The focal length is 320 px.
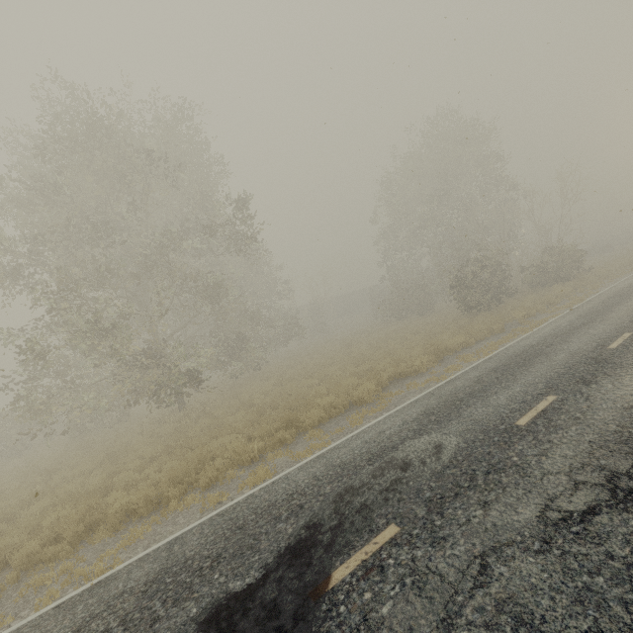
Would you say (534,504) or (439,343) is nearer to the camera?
(534,504)

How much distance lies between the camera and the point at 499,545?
12.6 ft

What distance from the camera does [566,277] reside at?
24438 mm

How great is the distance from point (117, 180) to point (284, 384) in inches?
537

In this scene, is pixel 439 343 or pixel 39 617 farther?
pixel 439 343

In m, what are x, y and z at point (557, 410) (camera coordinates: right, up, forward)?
(4.89, -1.92, 6.43)

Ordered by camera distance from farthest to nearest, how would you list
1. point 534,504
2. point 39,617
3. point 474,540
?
point 39,617 → point 534,504 → point 474,540

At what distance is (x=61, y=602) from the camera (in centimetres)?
538

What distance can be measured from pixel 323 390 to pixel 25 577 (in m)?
9.85

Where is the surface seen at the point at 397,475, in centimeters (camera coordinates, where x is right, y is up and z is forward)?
(151, -296, 591)

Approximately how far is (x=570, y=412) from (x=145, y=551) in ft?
28.6

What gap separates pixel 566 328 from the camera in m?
12.2

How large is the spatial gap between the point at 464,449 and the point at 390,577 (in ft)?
9.88

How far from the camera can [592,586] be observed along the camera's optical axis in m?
3.12

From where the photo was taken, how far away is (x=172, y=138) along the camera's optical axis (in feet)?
60.0

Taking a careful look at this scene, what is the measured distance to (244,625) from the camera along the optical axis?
379cm

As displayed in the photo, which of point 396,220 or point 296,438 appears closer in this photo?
point 296,438

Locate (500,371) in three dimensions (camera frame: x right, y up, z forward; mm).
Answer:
(5678, -1690, 9742)

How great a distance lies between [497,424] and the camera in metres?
6.59

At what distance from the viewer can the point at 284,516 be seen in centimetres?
574

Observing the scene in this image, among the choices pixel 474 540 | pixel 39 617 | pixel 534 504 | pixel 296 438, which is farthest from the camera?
pixel 296 438

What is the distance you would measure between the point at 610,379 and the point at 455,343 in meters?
7.65

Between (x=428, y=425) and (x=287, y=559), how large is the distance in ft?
14.3
